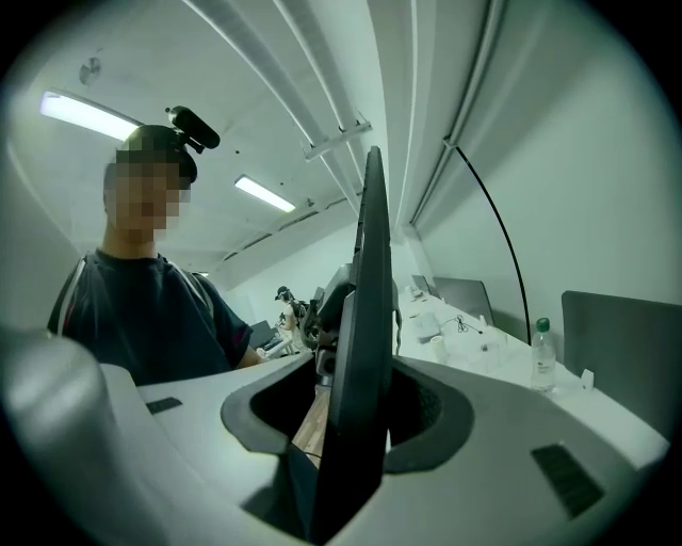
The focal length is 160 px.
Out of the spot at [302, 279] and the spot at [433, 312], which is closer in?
The spot at [433, 312].
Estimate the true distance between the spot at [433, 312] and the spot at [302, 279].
3.50 m.
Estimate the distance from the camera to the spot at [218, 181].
2.03 m.
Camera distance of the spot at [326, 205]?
3.98 m.
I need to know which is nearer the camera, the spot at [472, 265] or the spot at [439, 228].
The spot at [472, 265].
